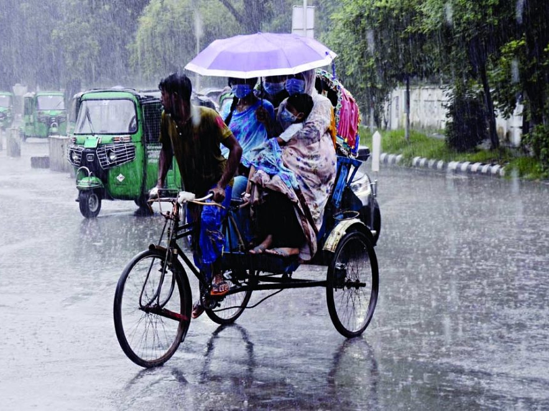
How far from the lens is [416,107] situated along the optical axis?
40910mm

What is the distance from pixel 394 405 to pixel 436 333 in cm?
188

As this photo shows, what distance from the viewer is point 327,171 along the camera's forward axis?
22.9 ft

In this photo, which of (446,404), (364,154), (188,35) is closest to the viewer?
(446,404)

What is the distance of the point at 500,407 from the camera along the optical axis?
5.27 meters

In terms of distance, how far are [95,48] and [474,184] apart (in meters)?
47.7

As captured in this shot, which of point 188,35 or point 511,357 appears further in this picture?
point 188,35

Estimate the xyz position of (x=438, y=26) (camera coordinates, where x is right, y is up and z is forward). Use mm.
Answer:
(4021, 4394, 24652)

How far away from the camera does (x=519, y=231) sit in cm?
1262

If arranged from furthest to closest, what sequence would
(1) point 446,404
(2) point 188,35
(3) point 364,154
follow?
(2) point 188,35 > (3) point 364,154 > (1) point 446,404

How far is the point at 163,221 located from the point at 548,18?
12.1m

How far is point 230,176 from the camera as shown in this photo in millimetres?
6373

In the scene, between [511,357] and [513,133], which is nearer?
[511,357]

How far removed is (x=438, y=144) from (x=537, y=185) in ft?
37.9

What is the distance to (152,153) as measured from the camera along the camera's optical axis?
15.4 m

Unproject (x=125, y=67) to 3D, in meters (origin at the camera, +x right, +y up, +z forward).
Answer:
(-10.22, 9.51, 69.30)

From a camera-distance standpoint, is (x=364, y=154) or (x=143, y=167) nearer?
(x=364, y=154)

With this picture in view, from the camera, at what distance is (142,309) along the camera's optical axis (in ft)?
19.7

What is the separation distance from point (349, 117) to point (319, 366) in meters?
2.18

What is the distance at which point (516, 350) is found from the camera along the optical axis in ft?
21.5

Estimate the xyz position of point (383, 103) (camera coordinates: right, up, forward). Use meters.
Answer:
(4.12, 3.87, 38.11)

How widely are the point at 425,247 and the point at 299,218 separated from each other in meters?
4.96

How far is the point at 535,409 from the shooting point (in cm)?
524
